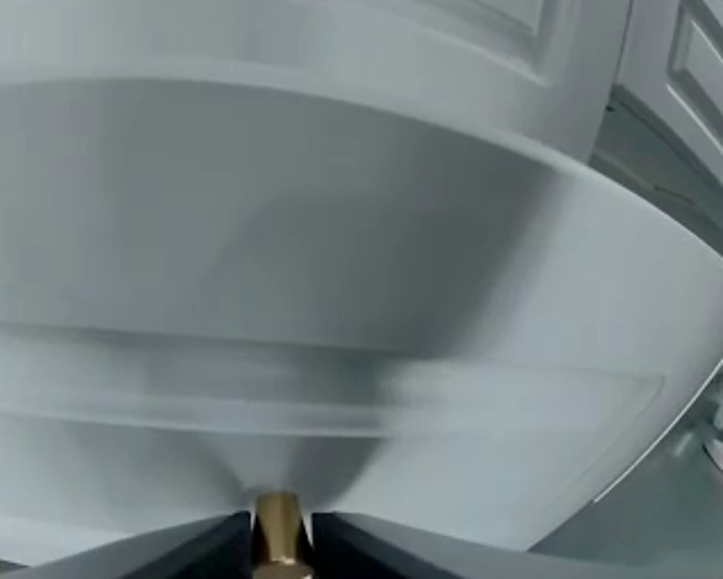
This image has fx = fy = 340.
pixel column 26, row 377 camera range ... 7 centimeters.
distance between pixel column 90, row 516 and pixel column 254, row 233 ... 13 centimeters.
pixel column 370, row 219 depth estimate ... 8 centimeters.
Euclidean distance pixel column 169, row 545 to pixel column 370, row 219 ... 9 centimeters.
